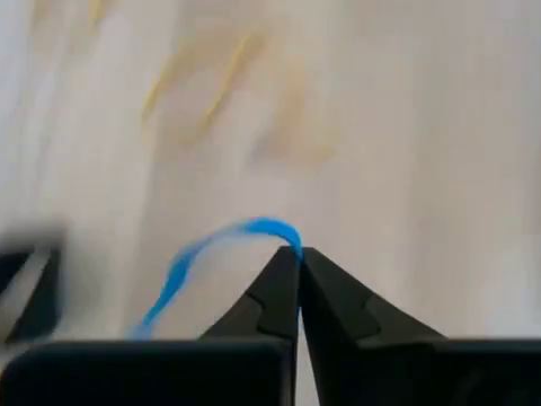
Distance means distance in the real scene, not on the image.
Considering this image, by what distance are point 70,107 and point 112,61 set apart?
0.030 metres

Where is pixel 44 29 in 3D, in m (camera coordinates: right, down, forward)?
(-0.107, -0.082, 0.171)

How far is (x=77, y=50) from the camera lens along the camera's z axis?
17.3 cm

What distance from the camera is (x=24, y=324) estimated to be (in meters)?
0.147

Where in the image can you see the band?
(289, 236)

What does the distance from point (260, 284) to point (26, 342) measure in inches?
4.86

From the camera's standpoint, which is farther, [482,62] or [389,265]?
[482,62]

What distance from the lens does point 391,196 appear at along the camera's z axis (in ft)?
0.671

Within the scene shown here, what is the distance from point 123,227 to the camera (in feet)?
0.551

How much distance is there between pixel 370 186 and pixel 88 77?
15.4cm

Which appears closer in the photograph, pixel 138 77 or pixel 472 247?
pixel 138 77

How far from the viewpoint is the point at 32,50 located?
16.8cm

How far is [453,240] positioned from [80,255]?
196 millimetres

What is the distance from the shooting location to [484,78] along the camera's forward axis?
23.3 cm

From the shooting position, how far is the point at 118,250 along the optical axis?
16.6 cm

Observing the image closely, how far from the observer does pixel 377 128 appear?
0.208 metres

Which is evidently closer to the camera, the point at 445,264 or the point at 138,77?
the point at 138,77

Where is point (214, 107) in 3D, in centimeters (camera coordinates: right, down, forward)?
(-2.8, -4.9, 18.6)
